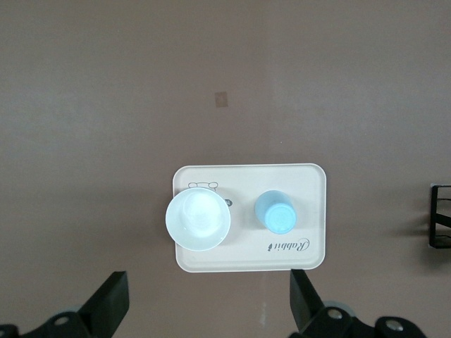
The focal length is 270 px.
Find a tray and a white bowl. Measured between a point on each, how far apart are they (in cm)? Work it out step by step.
Tray: pixel (251, 248), depth ≈ 56.4 cm
White bowl: pixel (198, 213), depth ≈ 54.0 cm
Difference across the image ≈ 13.1 cm
Depth difference = 56.4 - 54.0 = 2.4 cm
Total distance = √(difference across the image² + depth difference²) = √(13.1² + 2.4²) = 13.3 cm
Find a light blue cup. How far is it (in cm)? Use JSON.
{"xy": [275, 210], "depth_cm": 47.1}
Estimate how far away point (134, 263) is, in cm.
56.5
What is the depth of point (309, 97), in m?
0.537
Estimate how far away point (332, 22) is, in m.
0.524
